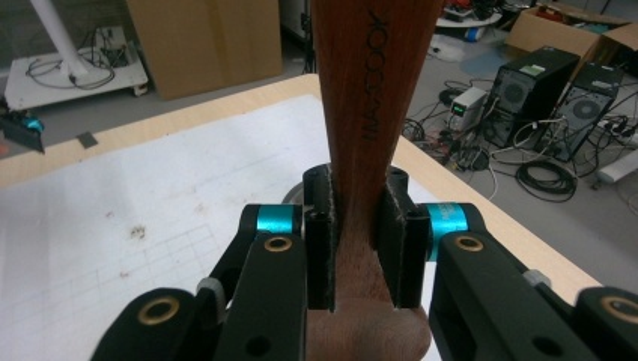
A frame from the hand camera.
**Which is closer to where the photo was taken from, the handle seen at (372, 83) or the surface at (462, 131)?**
the handle seen at (372, 83)

**Estimate how far the surface at (83, 306) lies from the handle seen at (372, 83) in the physical scene.**
371 mm

**Checking: how far is the surface at (521, 35) from my camera right now?**
2152 mm

